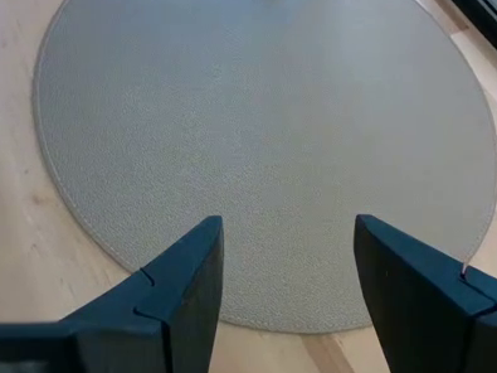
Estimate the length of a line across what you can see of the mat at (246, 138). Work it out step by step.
Actual span ≈ 36.3 cm
Opposite edges: (38, 138), (496, 138)
Span in the image = 496 - 38 = 458 px
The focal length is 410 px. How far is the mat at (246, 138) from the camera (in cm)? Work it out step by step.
Distance from the camera = focal length · actual span / span in the image = 410 · 36.3 / 458 = 32.5 cm
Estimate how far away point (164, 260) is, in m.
0.077
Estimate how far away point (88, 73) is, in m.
0.295
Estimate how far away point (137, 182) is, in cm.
26.6
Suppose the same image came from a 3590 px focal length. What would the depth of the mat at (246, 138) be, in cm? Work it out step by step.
Distance from the camera = focal length · actual span / span in the image = 3590 · 36.3 / 458 = 284.5 cm
